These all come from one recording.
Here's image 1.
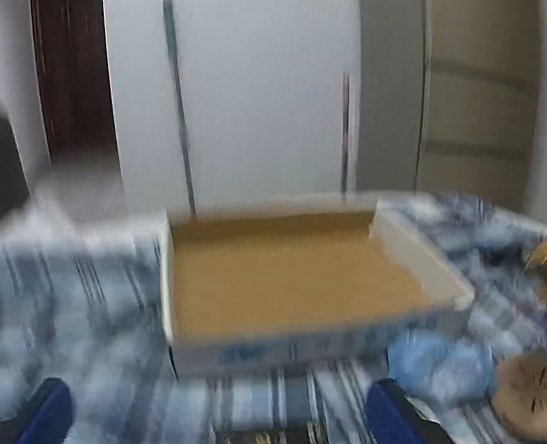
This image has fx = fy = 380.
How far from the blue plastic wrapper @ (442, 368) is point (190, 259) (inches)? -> 10.2 inches.
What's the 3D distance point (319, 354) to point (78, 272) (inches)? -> 8.4 inches.
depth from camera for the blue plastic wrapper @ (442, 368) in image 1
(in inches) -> 9.0 inches.
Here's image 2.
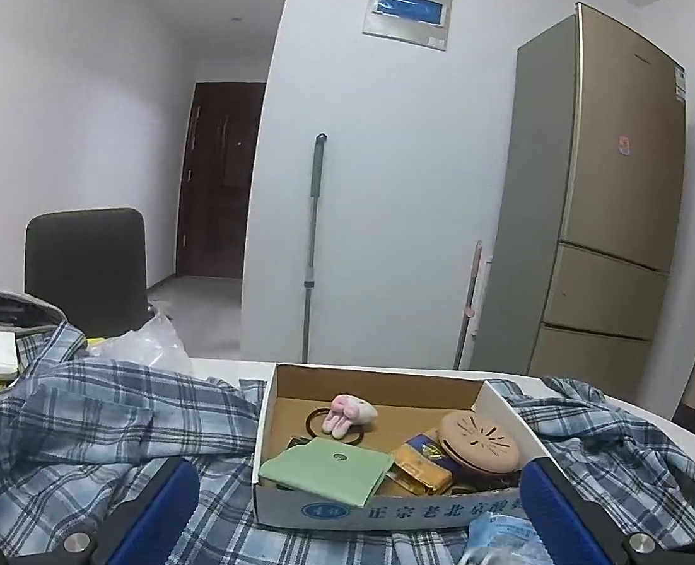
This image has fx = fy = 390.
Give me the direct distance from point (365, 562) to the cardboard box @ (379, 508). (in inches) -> 1.5 inches.
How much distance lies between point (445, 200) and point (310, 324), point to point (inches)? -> 27.9 inches.
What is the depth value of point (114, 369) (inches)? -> 11.5 inches.
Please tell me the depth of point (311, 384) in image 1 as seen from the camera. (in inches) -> 9.5 inches.
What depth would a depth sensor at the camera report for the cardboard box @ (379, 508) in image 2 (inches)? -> 8.7 inches.
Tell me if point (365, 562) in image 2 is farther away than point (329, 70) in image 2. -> Nope.
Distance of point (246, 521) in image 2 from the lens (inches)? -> 8.9 inches.
